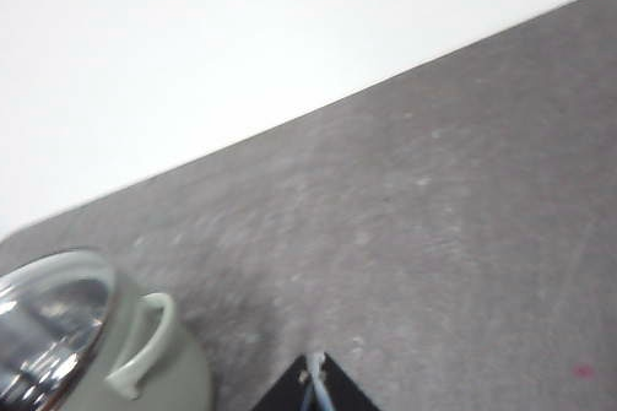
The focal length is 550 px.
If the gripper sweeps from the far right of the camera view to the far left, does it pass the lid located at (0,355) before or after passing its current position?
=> after
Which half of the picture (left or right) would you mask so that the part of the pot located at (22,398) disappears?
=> left
